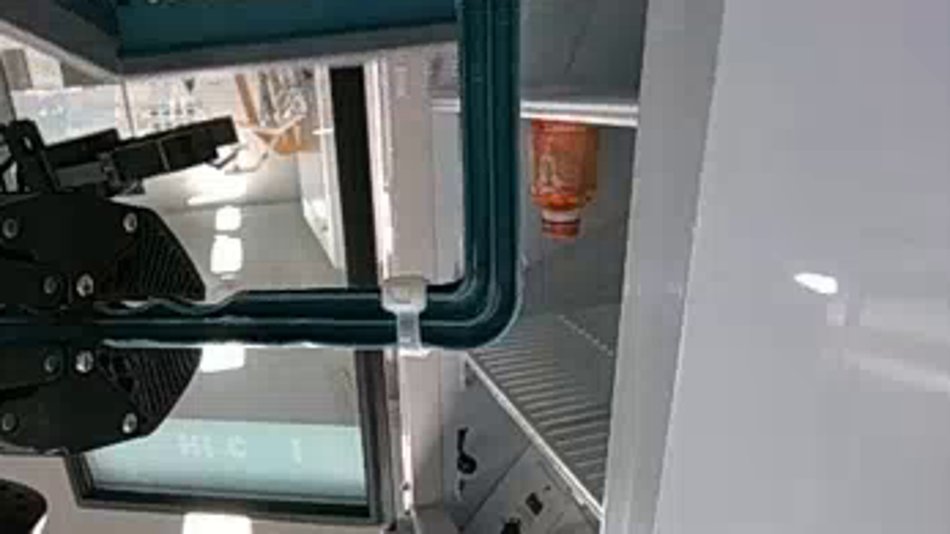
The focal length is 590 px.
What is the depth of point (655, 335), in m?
0.259
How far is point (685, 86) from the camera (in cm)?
22.1
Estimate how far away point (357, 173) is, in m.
0.713
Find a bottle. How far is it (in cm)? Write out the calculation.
Location: (565, 141)
Edges: (532, 180), (595, 180)
Span in the image = 595 - 532 = 63 px
True span ≈ 5.9 cm
Distance = focal length · true span / span in the image = 590 · 5.9 / 63 = 55.3 cm
